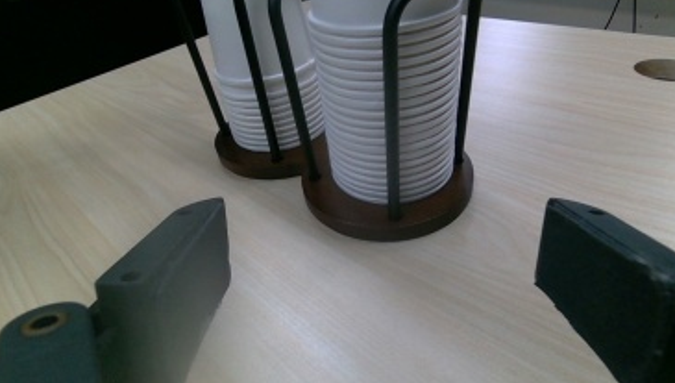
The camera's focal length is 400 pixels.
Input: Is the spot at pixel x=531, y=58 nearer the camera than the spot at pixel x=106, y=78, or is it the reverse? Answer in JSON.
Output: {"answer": "spot at pixel x=531, y=58"}
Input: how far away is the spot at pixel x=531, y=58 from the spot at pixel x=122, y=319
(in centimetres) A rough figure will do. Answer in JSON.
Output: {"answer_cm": 42}
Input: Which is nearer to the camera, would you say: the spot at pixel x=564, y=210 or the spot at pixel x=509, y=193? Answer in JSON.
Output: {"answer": "spot at pixel x=564, y=210"}
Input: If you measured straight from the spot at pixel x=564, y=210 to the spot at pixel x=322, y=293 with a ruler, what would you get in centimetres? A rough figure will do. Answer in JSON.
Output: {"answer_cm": 13}
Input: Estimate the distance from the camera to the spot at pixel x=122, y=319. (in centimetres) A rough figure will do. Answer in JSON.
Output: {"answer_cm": 7}
